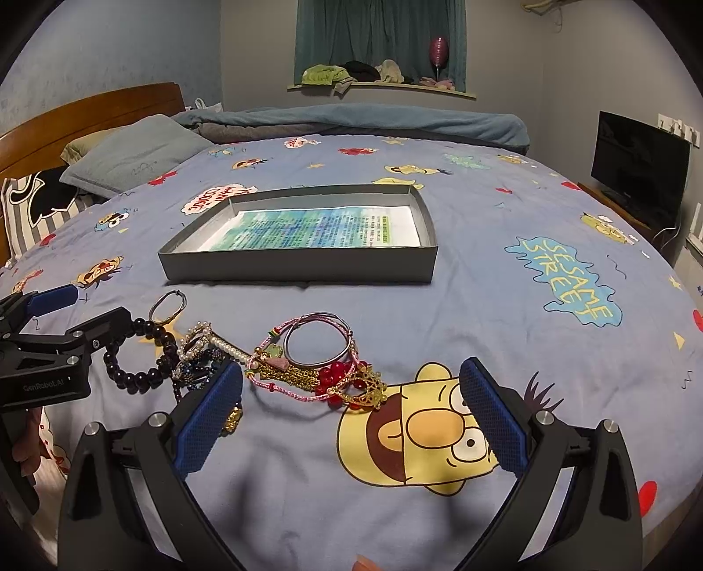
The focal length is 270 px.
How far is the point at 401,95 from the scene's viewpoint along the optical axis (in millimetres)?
1833

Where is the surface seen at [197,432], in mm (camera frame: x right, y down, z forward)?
(-47, 45, 65)

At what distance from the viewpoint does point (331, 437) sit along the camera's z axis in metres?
0.140

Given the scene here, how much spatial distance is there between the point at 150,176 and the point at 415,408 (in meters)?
0.991

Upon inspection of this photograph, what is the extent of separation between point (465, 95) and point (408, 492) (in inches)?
101.01

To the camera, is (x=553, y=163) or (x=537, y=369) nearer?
(x=537, y=369)

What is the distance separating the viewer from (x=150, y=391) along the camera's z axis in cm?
16.5

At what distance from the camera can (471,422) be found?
138 millimetres

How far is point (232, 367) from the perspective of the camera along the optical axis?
0.329 ft

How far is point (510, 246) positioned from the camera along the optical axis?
0.292 metres

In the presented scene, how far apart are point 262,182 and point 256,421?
0.527 metres

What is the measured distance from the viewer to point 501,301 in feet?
0.705

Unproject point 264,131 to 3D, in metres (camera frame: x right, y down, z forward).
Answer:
(-0.393, -0.738, 1.079)

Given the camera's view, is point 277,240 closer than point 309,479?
No

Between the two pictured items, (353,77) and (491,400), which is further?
(353,77)

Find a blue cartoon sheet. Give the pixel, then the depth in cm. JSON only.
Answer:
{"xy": [483, 307], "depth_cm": 20.7}

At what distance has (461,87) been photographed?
1686 mm

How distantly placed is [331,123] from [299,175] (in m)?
0.708
